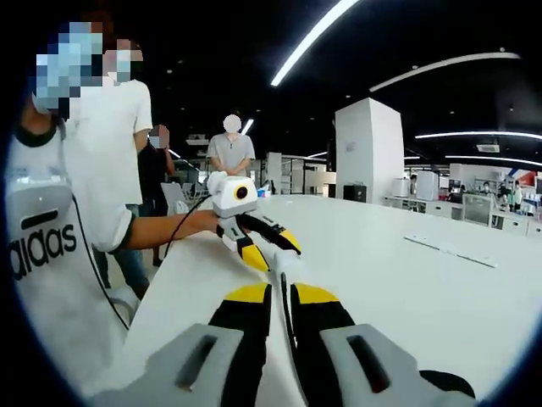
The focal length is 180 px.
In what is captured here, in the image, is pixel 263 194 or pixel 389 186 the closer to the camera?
pixel 263 194

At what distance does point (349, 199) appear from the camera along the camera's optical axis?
9.516ft

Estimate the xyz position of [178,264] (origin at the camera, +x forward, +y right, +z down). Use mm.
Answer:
(261, -177, 98)

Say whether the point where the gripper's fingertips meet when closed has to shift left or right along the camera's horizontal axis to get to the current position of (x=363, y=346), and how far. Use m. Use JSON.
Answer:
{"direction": "right", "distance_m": 0.020}

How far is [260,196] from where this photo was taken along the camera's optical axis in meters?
1.575

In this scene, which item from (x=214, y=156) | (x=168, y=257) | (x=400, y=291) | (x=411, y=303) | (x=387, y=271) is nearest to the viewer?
(x=411, y=303)

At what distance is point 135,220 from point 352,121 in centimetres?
358.7

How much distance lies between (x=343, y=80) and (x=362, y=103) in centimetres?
57.7

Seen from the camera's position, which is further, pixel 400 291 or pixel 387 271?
pixel 387 271

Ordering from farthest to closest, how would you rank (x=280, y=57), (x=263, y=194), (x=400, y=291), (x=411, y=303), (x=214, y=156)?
(x=280, y=57)
(x=214, y=156)
(x=263, y=194)
(x=400, y=291)
(x=411, y=303)

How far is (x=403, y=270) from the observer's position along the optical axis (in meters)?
0.243

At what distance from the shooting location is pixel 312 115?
401.5 cm

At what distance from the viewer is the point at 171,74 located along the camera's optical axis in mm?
2054

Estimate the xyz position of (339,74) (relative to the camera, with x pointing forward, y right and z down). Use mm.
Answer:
(2294, 984, -2250)

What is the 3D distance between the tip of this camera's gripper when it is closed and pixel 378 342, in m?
0.085

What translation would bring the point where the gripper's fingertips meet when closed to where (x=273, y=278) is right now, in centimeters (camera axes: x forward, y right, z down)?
(11.9, -2.1, 4.8)

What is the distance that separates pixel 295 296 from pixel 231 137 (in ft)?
6.267

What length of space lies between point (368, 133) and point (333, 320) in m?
3.282

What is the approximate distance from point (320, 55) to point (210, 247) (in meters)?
2.902

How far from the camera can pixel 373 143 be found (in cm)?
260.0

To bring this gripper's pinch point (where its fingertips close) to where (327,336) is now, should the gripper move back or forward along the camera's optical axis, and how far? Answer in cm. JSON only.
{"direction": "back", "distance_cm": 7.1}

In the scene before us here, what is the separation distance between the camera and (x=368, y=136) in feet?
8.737

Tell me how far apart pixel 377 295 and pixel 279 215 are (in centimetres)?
58.8

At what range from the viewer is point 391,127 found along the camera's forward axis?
272.6cm

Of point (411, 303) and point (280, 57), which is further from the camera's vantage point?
point (280, 57)

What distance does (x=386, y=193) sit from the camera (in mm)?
2799

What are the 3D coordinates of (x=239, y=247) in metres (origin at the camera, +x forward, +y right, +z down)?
(0.256, -0.062, 0.059)
